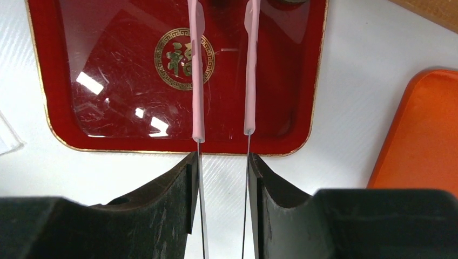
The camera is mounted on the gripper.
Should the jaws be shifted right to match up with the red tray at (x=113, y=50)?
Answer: no
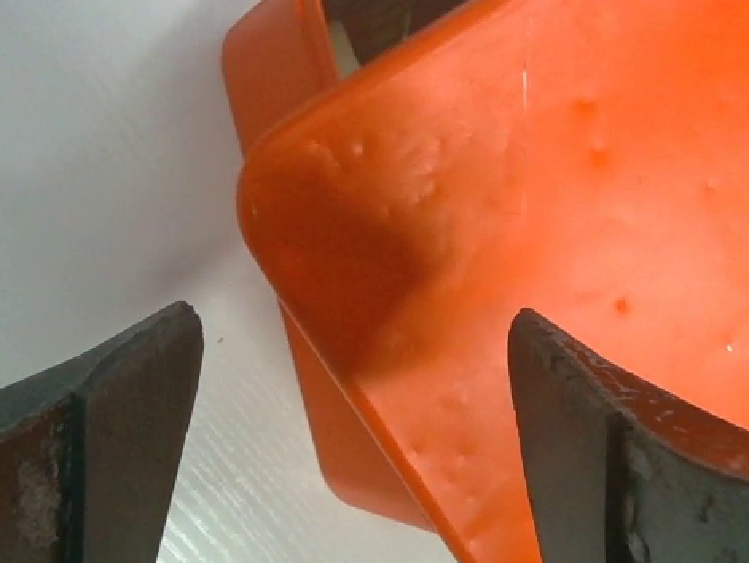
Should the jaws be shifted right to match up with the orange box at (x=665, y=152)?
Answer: yes
